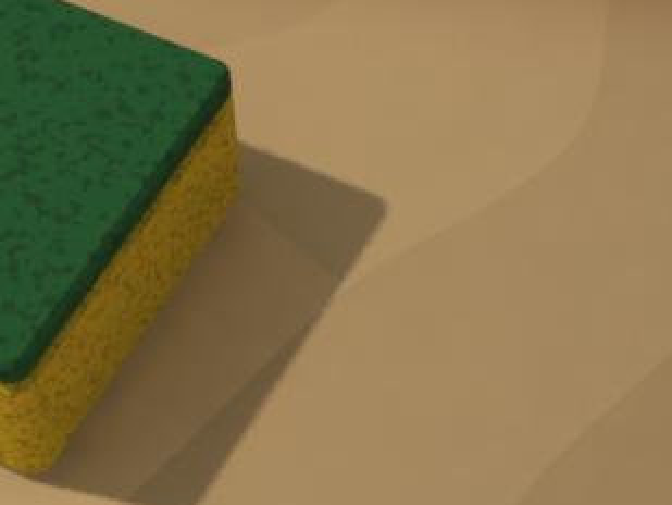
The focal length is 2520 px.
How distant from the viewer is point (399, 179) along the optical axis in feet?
1.47

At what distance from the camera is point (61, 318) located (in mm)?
395

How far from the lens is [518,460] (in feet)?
1.36

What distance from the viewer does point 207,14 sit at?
474mm

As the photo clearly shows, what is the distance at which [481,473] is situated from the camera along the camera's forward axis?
0.41 metres
